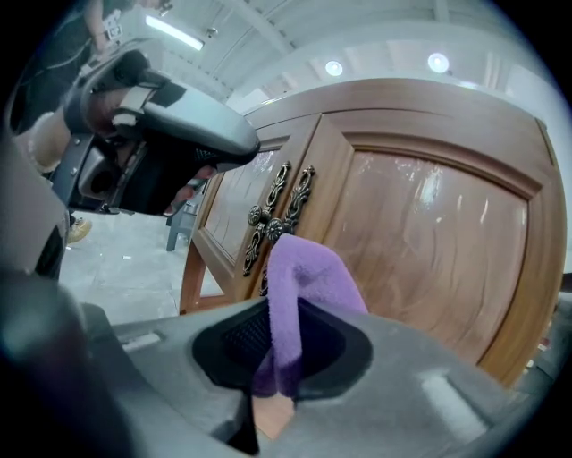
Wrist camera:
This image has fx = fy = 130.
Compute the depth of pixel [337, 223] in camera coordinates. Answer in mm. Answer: 114 mm
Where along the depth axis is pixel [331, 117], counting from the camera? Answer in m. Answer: 0.129 m
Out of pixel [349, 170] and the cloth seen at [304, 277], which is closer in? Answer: the cloth seen at [304, 277]
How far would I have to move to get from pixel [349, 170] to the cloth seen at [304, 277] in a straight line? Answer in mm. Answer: 102 mm
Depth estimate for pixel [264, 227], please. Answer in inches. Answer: 5.9 in
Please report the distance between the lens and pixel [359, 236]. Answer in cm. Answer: 10.1 cm
